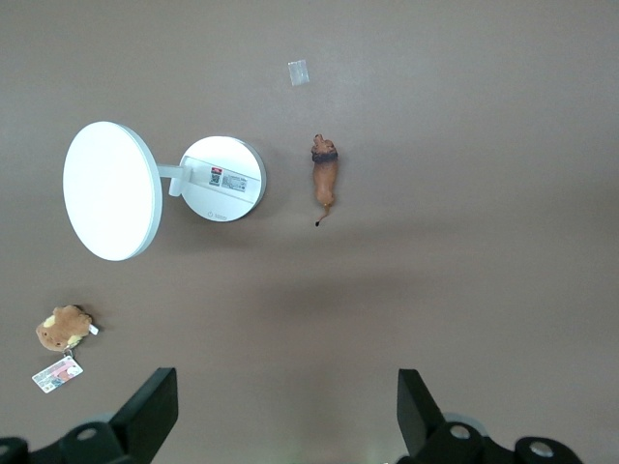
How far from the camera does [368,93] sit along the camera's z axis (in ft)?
1.68

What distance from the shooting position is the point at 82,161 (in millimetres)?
324

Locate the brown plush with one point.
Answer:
(64, 330)

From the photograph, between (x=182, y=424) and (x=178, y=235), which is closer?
(x=178, y=235)

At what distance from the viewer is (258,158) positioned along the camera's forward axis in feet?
1.73

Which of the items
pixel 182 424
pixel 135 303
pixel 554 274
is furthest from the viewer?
pixel 182 424

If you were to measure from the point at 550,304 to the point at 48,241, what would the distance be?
78.5cm

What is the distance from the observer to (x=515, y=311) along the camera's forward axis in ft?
1.86

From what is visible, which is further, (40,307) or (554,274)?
(40,307)

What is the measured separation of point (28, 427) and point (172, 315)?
36.7cm

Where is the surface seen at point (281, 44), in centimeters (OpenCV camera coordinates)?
(-4.1, -25.9, 50.4)

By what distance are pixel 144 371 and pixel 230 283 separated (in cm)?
22.7

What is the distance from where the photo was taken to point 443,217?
54.3 cm

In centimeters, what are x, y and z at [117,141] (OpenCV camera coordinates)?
(-15.9, -7.7, 30.3)

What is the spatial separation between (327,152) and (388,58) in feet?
0.53

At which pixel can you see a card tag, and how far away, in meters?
[57, 376], 0.640 meters

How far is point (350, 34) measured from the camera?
496 millimetres

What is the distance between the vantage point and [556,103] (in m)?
0.50

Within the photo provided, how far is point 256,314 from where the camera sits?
23.44 inches
